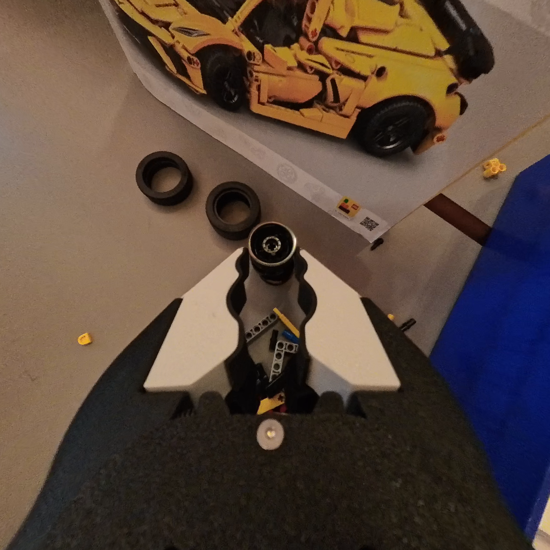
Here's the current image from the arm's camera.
quick q: the surface at column 165, row 84 farther from cam than the surface at column 262, row 99?
yes

What's the distance to the surface at column 280, row 422 from the camera position, in inches? Number only.
2.0

Am I right that the surface at column 414, row 511 is closer to the camera than the surface at column 51, row 366, or not?
yes

What's the depth to the surface at column 546, row 447, in inches? Number only.
3.7

Is the surface at column 478, row 388 less than 3 inches from the camera?
no

